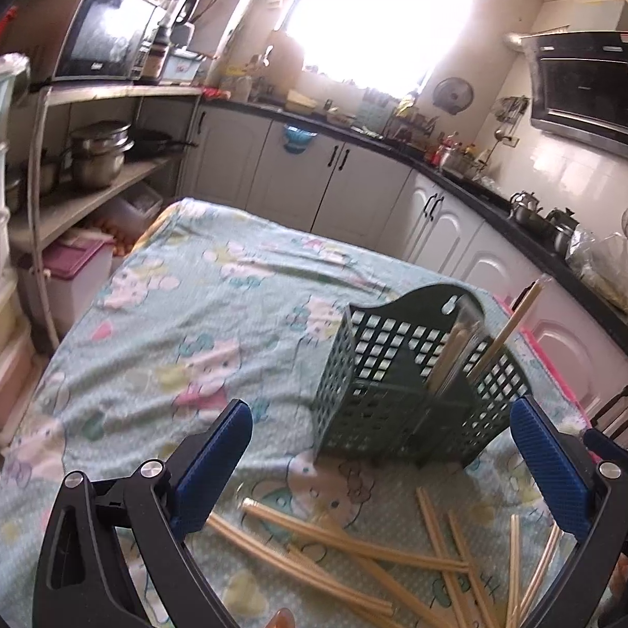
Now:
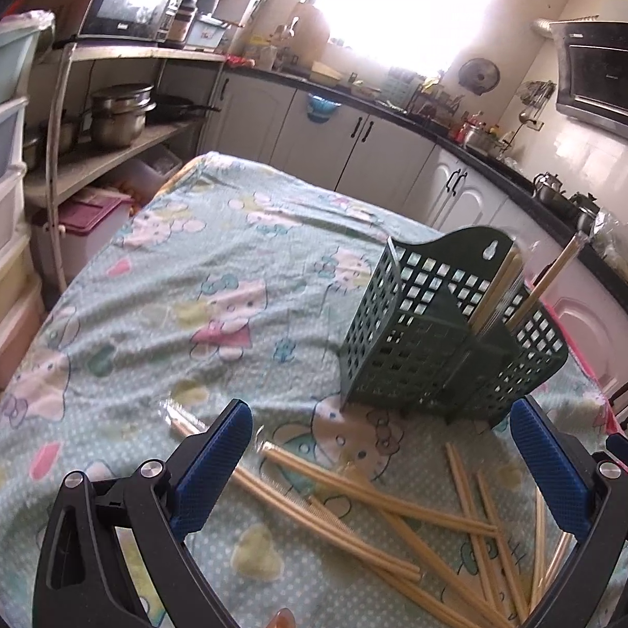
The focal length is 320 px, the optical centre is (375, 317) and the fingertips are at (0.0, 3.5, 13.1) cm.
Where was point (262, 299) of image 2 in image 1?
[237, 358]
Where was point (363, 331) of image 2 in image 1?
[328, 391]
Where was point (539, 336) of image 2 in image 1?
[505, 380]
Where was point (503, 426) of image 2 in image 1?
[476, 463]
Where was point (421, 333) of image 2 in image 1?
[379, 397]
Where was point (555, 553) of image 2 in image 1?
[531, 580]
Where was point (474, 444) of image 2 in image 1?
[445, 485]
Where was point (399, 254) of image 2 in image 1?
[358, 318]
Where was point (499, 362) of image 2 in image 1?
[461, 414]
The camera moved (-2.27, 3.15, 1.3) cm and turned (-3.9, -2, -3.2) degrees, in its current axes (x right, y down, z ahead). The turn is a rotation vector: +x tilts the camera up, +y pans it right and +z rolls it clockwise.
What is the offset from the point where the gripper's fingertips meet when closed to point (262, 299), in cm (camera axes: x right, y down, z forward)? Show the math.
Same point in image 1: (237, 358)
Lens distortion: too large to triangulate
Depth ≈ 30.1 cm
Right of the camera ≈ -11.2 cm
Down from the camera ≈ -1.8 cm
Offset = (right, down, depth) - fingertips = (-11.2, -1.8, 30.1) - (0.0, 3.5, 13.1) = (-11.2, -5.3, 17.0) cm
Between the fingers? no
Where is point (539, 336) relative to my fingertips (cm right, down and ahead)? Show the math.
Same point in image 1: (505, 380)
Lens distortion: too large to triangulate
Depth ≈ 28.3 cm
Right of the camera ≈ 16.0 cm
Down from the camera ≈ 1.8 cm
Offset = (right, down, depth) - fingertips = (16.0, 1.8, 28.3) - (0.0, 3.5, 13.1) = (16.0, -1.7, 15.2) cm
Between the fingers? no
